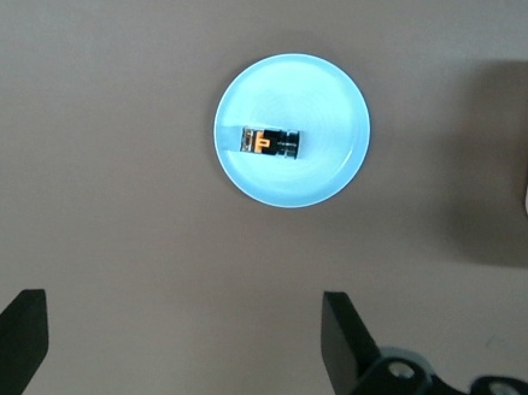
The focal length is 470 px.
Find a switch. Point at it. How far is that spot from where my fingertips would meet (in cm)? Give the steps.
Where the fingertips would meet: pixel (184, 317), depth ≈ 16.4 cm
Switch: pixel (270, 142), depth ≈ 54.2 cm
Forward = object depth - fingertip depth = 54.2 - 16.4 = 37.8 cm
Right of the fingertips ≈ 7.6 cm
Down from the fingertips ≈ -6.1 cm
Total distance = √(forward² + right² + down²) = √(37.8² + 7.6² + (-6.1)²) = 39.0 cm
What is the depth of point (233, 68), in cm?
57.2
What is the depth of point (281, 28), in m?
0.564
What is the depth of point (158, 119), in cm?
58.3
